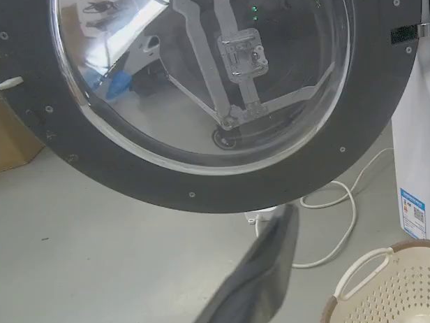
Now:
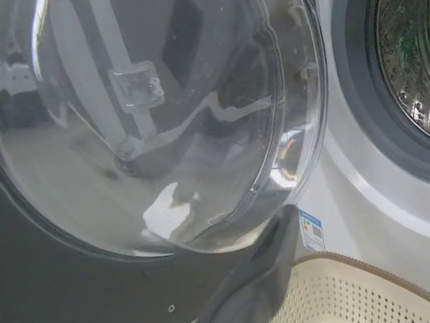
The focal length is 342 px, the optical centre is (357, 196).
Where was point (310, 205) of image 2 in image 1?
[412, 184]
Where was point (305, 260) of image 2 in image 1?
[405, 247]
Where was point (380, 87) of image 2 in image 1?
out of view
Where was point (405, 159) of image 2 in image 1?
out of view
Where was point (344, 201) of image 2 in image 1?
out of view
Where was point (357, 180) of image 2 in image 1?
out of view
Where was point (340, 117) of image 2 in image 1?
out of view
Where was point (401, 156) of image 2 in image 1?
out of view
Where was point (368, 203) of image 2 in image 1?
out of view
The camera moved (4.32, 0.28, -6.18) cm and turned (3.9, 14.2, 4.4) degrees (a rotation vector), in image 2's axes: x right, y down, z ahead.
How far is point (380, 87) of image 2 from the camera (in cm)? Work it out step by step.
Same point in image 1: out of view, so can't triangulate
Estimated depth: about 52.4 cm
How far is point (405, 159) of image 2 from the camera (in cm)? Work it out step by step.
Same point in image 1: out of view, so can't triangulate
Estimated depth: about 48.4 cm
